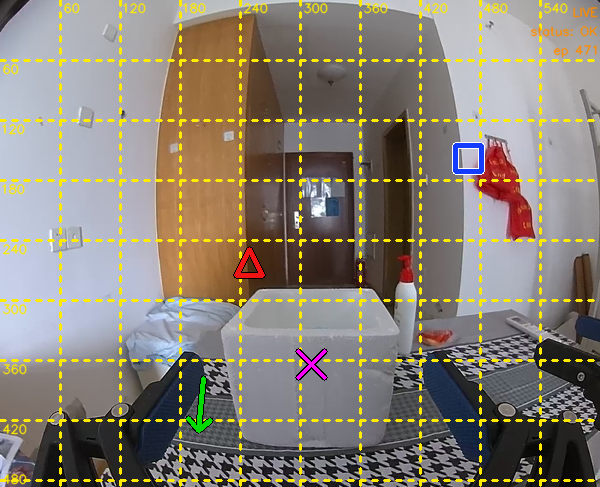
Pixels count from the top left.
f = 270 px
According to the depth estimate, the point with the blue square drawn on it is 130.1 cm from the camera.
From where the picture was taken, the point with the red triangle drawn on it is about 157.2 cm away.
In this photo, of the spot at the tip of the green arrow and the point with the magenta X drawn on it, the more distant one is the spot at the tip of the green arrow.
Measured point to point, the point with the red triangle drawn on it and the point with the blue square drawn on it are 147.7 cm apart.
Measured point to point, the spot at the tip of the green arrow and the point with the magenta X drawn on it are 20.7 cm apart.
